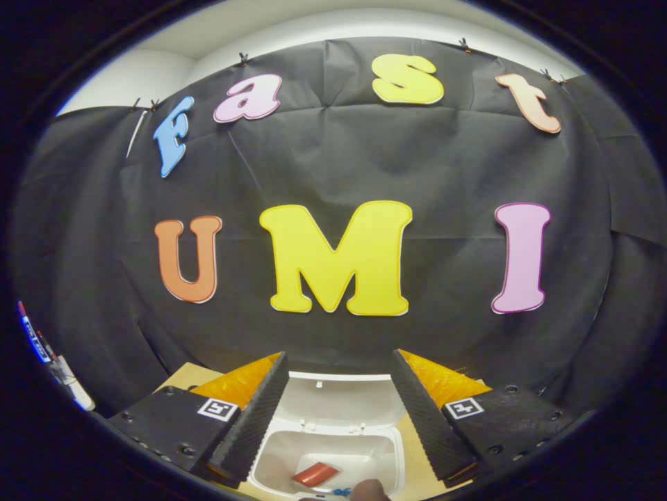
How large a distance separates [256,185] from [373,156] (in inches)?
11.81

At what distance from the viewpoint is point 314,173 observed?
497 mm

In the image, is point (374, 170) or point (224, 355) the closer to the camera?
point (374, 170)

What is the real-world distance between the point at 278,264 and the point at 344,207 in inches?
8.72

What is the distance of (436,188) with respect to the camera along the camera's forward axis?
44.5 cm

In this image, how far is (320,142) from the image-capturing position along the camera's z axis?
48.8 cm

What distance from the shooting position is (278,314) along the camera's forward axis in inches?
21.36

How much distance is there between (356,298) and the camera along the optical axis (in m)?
0.503

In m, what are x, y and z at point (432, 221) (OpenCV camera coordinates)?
(0.219, -0.074, 0.454)

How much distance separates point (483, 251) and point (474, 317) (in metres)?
0.185

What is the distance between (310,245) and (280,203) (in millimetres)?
141

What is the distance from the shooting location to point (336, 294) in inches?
20.07

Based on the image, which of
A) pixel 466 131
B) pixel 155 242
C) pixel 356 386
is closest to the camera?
pixel 356 386

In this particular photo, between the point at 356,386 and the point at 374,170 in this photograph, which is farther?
the point at 374,170

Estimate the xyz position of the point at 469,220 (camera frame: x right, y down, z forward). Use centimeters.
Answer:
(30.7, -8.1, 43.1)

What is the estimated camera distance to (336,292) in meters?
0.510

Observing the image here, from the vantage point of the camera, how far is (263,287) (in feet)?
1.781
